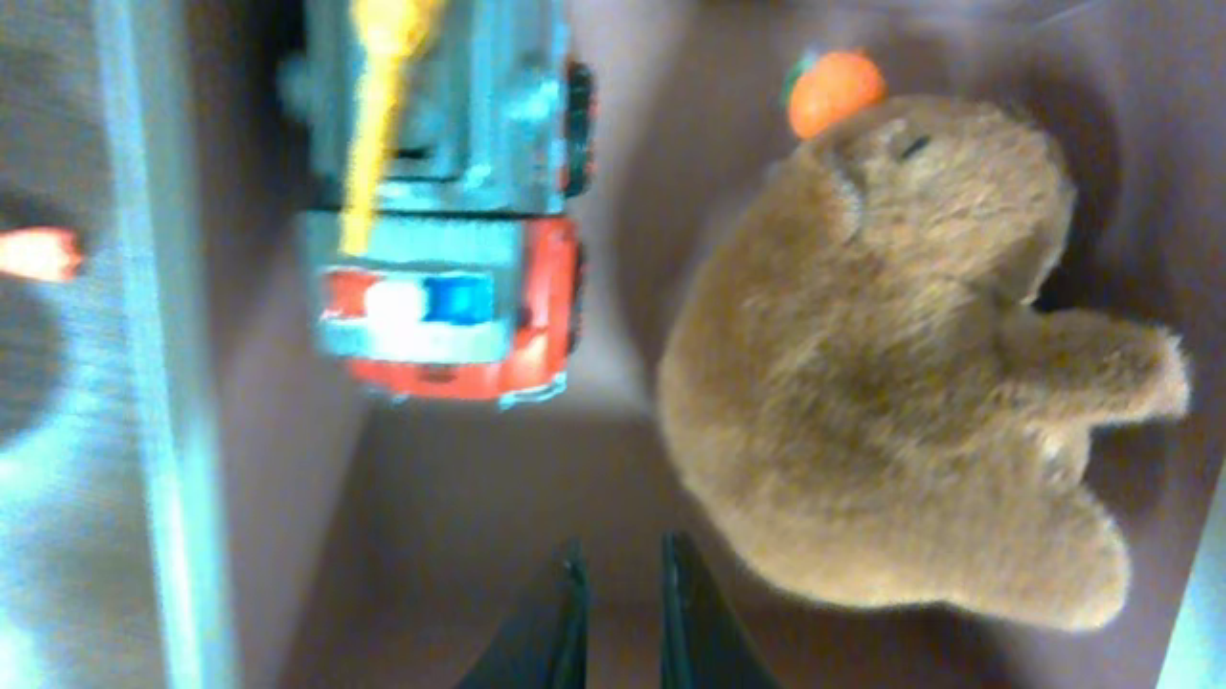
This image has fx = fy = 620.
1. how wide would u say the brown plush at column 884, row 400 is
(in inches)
3.3 in.
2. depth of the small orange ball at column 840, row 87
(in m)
0.164 m.
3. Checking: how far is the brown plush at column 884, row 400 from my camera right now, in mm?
122 mm.
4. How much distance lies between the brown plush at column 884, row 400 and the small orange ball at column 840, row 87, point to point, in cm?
9.0 cm.
